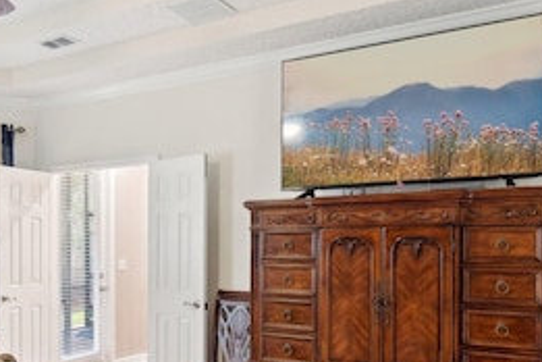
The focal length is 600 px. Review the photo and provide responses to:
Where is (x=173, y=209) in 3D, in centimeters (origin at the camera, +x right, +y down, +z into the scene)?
(-80, 23, 482)

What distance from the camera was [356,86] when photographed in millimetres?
4186

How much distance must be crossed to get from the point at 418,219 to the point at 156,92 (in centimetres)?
265

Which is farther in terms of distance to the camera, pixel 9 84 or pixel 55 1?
pixel 9 84

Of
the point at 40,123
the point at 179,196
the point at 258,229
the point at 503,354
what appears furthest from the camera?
the point at 40,123

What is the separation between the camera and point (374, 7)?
396cm

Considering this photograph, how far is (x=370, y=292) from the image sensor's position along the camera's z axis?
3.56 metres

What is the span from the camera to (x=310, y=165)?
168 inches

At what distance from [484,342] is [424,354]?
12.0 inches

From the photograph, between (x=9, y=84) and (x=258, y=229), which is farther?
(x=9, y=84)

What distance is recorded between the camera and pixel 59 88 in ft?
17.6

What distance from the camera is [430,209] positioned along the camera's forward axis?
11.4 ft

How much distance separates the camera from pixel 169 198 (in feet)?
15.9

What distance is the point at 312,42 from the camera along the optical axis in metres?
4.50

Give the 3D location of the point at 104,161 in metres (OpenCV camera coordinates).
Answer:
(-1.51, -0.17, 5.33)

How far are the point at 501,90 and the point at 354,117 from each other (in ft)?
2.79

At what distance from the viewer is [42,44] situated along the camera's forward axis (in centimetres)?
463

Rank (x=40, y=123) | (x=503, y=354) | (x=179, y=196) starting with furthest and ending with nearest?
(x=40, y=123)
(x=179, y=196)
(x=503, y=354)

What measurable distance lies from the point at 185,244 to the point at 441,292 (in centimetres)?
206

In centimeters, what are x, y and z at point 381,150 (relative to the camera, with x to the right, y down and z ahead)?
(67, -17, 407)

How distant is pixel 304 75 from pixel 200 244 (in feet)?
4.74

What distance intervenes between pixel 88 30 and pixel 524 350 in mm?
3447

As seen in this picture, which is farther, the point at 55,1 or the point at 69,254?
the point at 69,254
